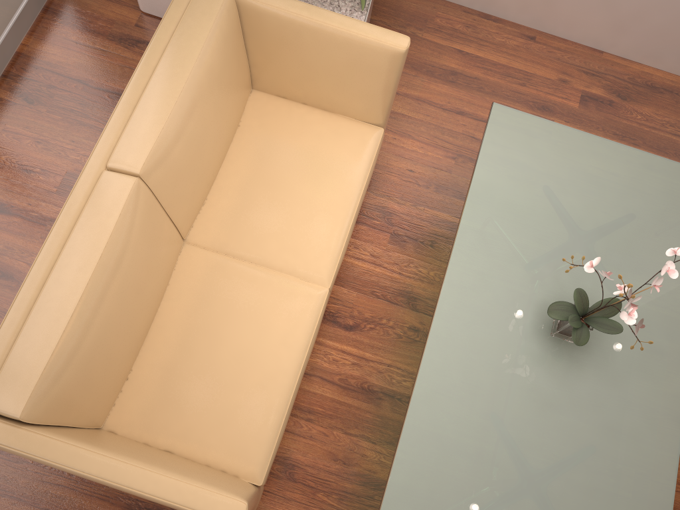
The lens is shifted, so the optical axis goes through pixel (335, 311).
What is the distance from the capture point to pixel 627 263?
86.5 inches

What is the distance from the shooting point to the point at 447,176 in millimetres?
2892

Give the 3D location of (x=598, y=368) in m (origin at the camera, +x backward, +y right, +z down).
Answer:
(-2.06, 0.93, 0.20)

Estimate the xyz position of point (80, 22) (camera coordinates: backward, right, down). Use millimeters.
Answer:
(-2978, -1298, -1472)

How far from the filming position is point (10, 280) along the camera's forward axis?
2550 mm

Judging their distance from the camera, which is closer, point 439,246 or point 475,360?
point 475,360

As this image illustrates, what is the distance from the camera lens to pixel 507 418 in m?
1.98

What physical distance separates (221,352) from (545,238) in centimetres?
127

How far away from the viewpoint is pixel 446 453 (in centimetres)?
193

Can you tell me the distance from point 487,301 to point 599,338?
0.42 meters

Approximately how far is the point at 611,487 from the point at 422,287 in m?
1.15

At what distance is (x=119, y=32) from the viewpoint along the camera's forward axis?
2979mm

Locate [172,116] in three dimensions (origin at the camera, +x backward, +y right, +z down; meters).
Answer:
(-1.92, -0.53, -0.64)

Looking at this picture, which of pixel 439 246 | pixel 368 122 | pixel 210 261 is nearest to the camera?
pixel 210 261

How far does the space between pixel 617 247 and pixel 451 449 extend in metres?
1.02

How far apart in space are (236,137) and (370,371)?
3.73 feet

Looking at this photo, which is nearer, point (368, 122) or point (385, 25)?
point (368, 122)

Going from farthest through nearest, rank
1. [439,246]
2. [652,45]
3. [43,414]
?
[652,45], [439,246], [43,414]

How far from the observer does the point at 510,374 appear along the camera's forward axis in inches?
80.0

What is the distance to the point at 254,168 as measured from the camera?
2.35 metres

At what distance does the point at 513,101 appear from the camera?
10.0 ft

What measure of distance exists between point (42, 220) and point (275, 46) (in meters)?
1.31

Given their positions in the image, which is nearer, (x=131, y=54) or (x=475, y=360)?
(x=475, y=360)
